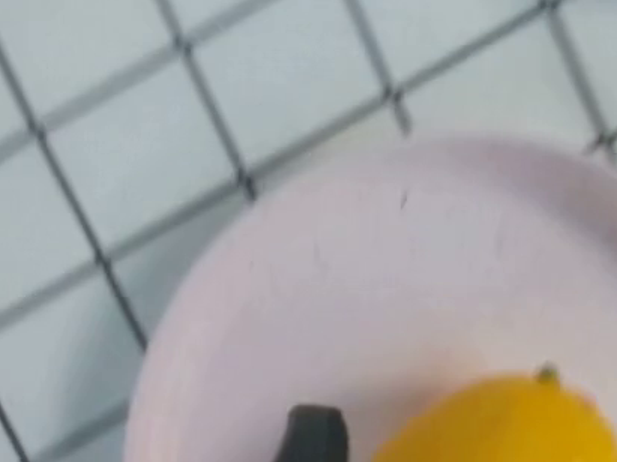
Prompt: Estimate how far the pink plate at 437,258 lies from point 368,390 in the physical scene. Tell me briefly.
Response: Straight line: 4.3 centimetres.

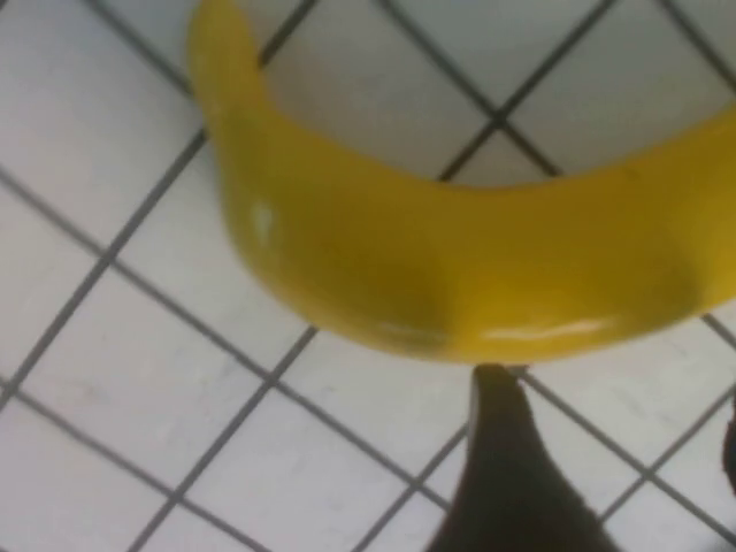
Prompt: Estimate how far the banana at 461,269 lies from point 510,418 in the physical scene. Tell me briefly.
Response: Straight line: 6.0 centimetres.

